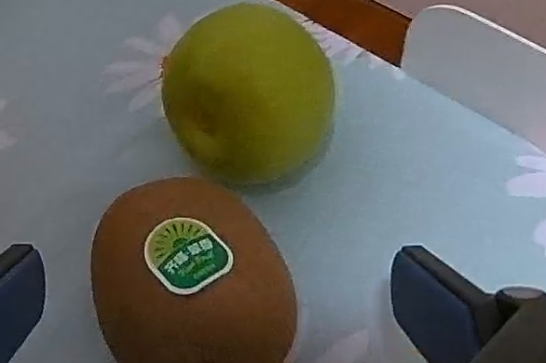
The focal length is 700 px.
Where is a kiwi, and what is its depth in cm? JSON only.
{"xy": [193, 287], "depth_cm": 15.5}
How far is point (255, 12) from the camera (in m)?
0.20
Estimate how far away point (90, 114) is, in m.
0.24
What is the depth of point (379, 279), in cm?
19.2
